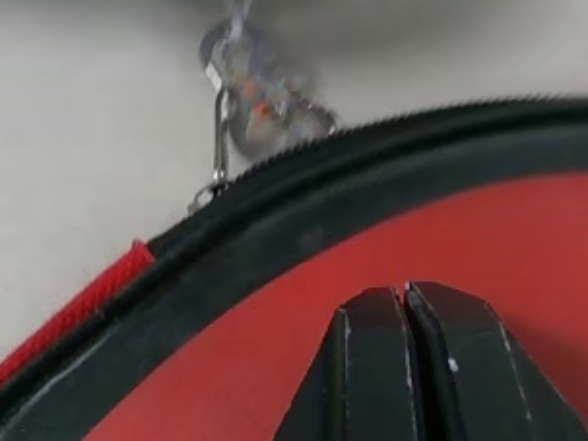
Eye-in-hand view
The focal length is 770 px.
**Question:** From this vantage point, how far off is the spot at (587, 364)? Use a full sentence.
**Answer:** The range from the camera to the spot at (587, 364) is 3.9 inches.

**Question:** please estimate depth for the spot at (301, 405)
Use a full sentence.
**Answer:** In this image, the depth of the spot at (301, 405) is roughly 3.0 inches.

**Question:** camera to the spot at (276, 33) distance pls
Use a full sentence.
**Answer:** The range from the camera to the spot at (276, 33) is 6.6 inches.

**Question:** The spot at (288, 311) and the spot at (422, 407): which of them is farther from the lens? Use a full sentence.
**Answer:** Between the spot at (288, 311) and the spot at (422, 407), the object deeper in the scene is the spot at (288, 311).

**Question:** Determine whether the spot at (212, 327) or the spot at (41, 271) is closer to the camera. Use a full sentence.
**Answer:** In this photo, of the spot at (212, 327) and the spot at (41, 271), the one closer to the camera is the spot at (212, 327).

